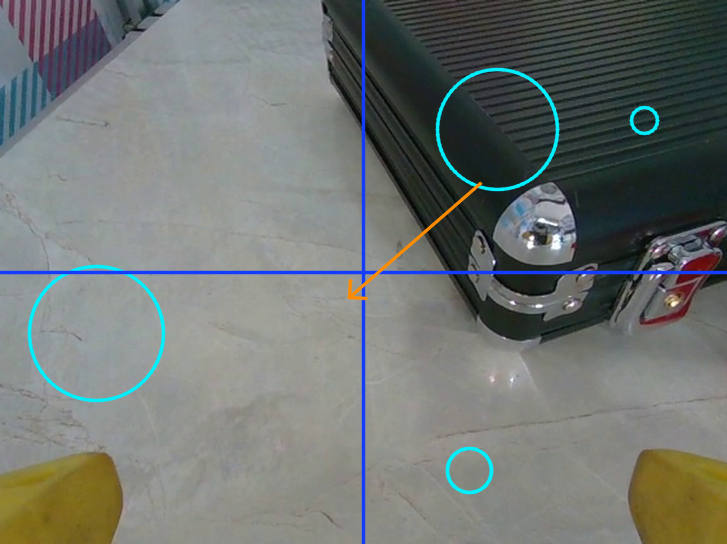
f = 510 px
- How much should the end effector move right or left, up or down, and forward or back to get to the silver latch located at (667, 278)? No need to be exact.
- Shift 8 centimeters right, 1 centimeter up and 6 centimeters forward.
